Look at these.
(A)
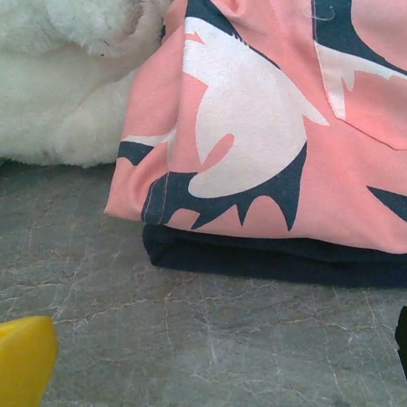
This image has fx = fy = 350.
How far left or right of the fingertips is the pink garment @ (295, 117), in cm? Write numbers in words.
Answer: three centimetres to the right
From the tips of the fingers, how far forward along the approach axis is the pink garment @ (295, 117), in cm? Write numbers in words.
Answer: eight centimetres
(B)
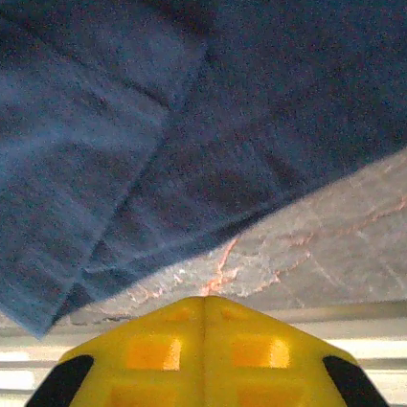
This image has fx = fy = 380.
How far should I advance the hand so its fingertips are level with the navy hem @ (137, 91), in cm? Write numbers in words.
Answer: four centimetres
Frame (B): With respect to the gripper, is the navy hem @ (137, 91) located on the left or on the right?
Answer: left
